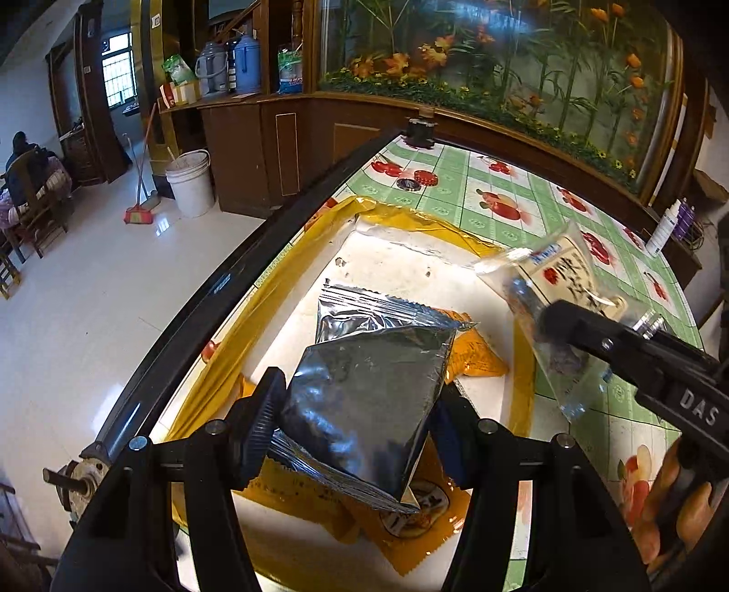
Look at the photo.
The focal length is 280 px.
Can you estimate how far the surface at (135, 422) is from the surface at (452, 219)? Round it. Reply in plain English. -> Around 40 centimetres, point to point.
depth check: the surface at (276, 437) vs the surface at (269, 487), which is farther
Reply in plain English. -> The more distant is the surface at (269, 487).
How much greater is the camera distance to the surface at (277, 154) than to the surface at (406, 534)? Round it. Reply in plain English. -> Looks like 118 centimetres.
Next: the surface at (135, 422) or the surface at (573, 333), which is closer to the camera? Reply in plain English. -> The surface at (573, 333) is nearer the lens.
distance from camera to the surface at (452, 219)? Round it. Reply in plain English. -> I'd say 34 centimetres.
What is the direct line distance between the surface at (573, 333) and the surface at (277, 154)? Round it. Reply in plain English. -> Estimated: 150 centimetres.
